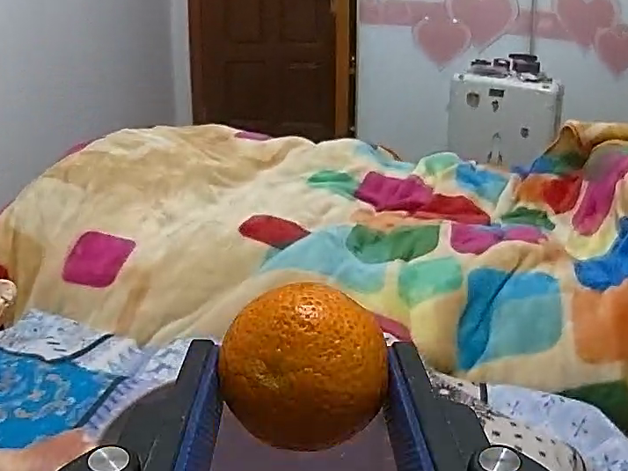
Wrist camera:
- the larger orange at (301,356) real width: 0.033 metres
